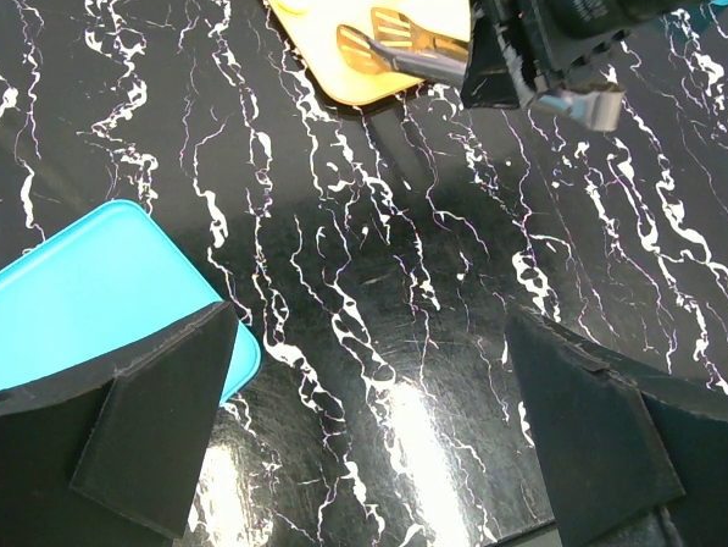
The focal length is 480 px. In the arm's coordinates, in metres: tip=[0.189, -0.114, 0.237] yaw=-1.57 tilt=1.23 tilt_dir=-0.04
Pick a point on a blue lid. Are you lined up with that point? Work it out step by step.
Blue lid: pixel (109, 281)
Spot straight below the gripper: (339, 390)
Offset right in the image ≈ -0.183 m
Offset up in the image ≈ 0.077 m
Image right, in the arm's axes = (cos(yaw), sin(yaw)) = (cos(-1.57), sin(-1.57)) = (0.001, -1.000)
Image up, in the arm's axes = (-sin(yaw), cos(yaw)) = (1.000, 0.001)
Move = offset right * image right + offset up * image up = -0.183 * (0.001, -1.000) + 0.077 * (1.000, 0.001) = (0.077, 0.183) m
New position = tip + move = (0.189, -0.114) + (0.077, 0.183) = (0.266, 0.069) m
Length of the move = sqrt(0.077^2 + 0.183^2) = 0.199 m
Lined up (within 0.02 m)? 0.199 >= 0.02, so no
